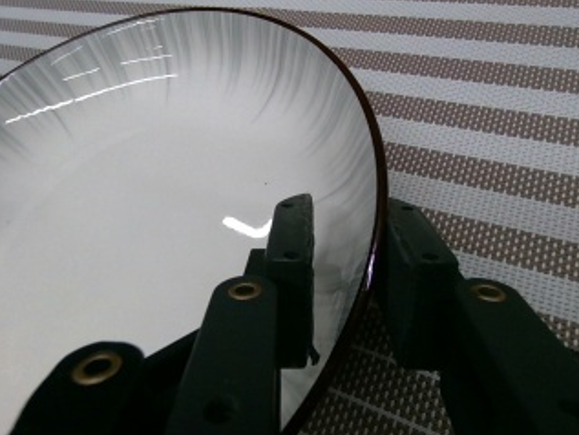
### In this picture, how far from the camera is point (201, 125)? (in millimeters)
Depth: 160 millimeters.

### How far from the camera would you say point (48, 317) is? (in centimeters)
13.2 centimeters.

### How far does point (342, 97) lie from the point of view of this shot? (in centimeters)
About 10.8 centimeters.

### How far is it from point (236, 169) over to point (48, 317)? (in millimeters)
Around 78 millimeters.

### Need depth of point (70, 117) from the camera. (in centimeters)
17.3 centimeters or so.

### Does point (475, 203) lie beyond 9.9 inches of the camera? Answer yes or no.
no

